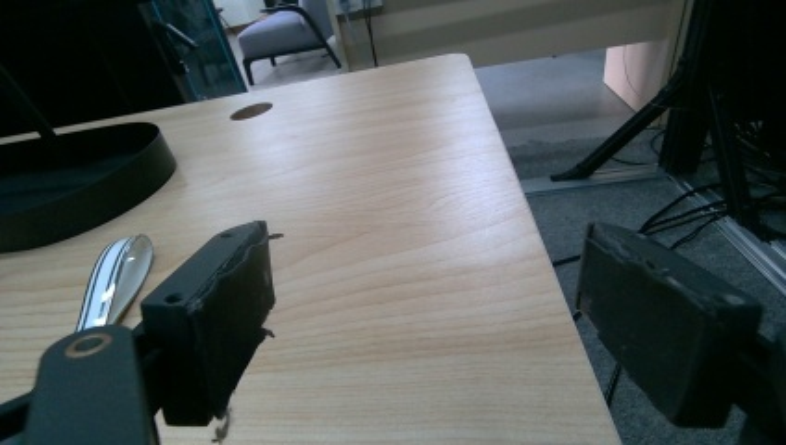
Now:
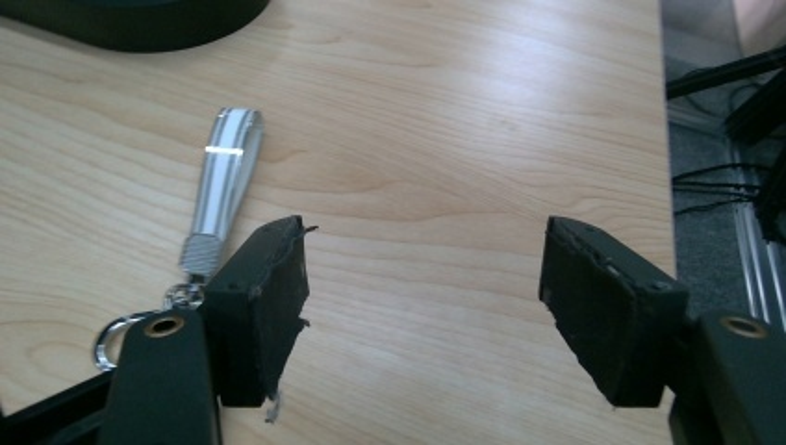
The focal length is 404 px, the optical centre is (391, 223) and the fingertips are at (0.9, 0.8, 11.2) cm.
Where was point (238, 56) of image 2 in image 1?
[140, 216]
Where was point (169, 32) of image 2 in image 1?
[80, 216]
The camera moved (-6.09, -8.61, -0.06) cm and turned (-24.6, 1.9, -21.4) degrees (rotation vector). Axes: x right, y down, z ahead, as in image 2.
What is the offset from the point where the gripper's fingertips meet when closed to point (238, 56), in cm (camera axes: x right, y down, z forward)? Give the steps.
Same point in image 1: (140, 216)
Lens distortion: small
Without the rotation = (140, 216) rotated by (24.6, -1.9, 21.4) degrees = (137, -88)
Shift in y = -88 - 56 = -144 px
Pixels from centre = -88 - 223 = -311 px
Depth = (focal length * move down - pixels from centre * move ahead) / shift = (404 * (-8.61) - (-311) * (-0.06)) / (-144) = (-3478.44 - 18.66) / (-144) = -3497.1 / (-144) = 24.3 cm
Right of the camera = (x - centre x) * depth / focal length = (238 - 391) * 24.3 / 404 = -9.2 cm
Down from the camera = (y - centre y) * depth / focal length = (56 - 223) * 24.3 / 404 = -10.0 cm
From the fingertips = (right, down, depth) - fingertips = (-9.2, -10.0, 24.3) - (0.9, 0.8, 11.2) = (-10.1, -10.8, 13.1) cm
If I closed now, would that point be between the fingertips? no
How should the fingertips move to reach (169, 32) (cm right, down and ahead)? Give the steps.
Same point in image 1: (80, 216)
Lens distortion: small
Without the rotation = (80, 216) rotated by (24.6, -1.9, 21.4) degrees = (63, -119)
Shift in y = -119 - 32 = -151 px
Pixels from centre = -119 - 223 = -342 px
Depth = (focal length * move down - pixels from centre * move ahead) / shift = (404 * (-8.61) - (-342) * (-0.06)) / (-151) = (-3478.44 - 20.52) / (-151) = -3498.96 / (-151) = 23.2 cm
Right of the camera ≈ -12.9 cm
Down from the camera ≈ -11.1 cm
From the fingertips = (right, down, depth) - fingertips = (-12.9, -11.1, 23.2) - (0.9, 0.8, 11.2) = (-13.8, -11.9, 12.0) cm
If I closed now, would that point be between the fingertips? no
